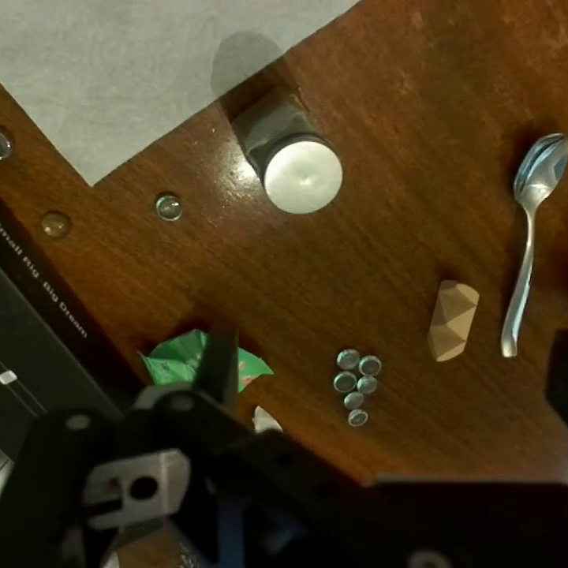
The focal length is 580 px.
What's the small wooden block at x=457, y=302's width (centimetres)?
3.2 centimetres
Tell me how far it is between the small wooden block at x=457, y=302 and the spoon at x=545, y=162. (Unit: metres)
0.125 metres
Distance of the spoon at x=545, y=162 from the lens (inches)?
16.7 inches
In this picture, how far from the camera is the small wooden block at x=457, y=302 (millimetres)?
474 millimetres
